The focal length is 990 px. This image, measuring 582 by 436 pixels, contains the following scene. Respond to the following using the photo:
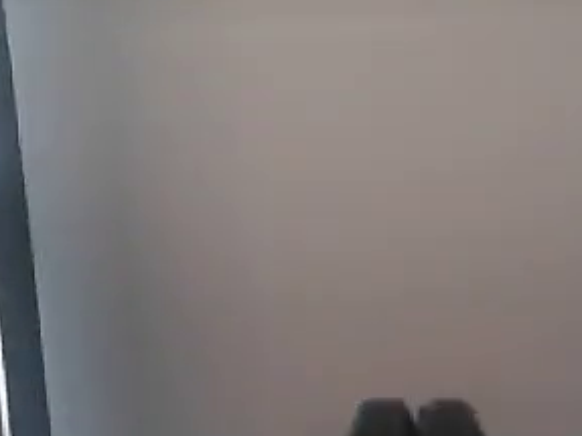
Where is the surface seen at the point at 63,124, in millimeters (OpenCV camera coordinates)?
(-255, -106, 1170)

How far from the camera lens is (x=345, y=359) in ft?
3.749

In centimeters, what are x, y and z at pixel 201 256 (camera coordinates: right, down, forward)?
(-10.1, 4.4, 116.2)

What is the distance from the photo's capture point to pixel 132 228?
3.850 feet

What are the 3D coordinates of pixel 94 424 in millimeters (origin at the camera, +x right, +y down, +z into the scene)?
(-230, 245, 1223)

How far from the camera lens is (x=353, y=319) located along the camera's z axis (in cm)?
113.5

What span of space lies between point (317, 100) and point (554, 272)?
0.325 metres

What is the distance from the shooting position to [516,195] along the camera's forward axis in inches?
42.32

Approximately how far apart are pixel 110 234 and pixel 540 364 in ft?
1.680

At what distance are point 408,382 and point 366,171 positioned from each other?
0.246 meters

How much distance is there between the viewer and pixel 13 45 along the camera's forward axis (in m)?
1.166

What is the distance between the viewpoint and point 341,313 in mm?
1137

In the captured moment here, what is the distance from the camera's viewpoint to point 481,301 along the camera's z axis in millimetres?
1100

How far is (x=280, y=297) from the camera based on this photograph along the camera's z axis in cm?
114.9

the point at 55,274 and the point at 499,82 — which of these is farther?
the point at 55,274

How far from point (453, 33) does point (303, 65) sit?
16.9 cm

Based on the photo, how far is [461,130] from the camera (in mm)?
1078

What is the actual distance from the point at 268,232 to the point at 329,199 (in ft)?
0.262

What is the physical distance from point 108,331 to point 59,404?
11.0 centimetres
